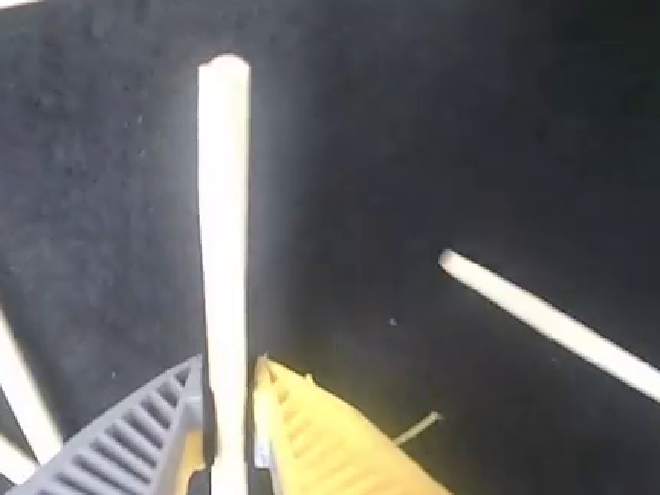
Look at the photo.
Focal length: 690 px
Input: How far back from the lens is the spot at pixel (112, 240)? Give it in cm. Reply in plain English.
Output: 13.9 centimetres or so.
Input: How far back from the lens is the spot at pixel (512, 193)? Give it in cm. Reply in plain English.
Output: 14.9 centimetres or so.
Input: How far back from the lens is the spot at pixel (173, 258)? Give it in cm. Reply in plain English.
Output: 14.2 centimetres or so.
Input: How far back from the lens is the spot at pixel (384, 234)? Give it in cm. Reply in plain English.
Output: 14.7 centimetres or so.
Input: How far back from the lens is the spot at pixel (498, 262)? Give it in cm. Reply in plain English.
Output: 15.3 centimetres or so.
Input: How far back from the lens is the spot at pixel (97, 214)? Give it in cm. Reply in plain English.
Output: 13.7 centimetres or so.
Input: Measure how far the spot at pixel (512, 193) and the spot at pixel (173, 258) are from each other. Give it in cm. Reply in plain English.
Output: Approximately 7.2 centimetres.
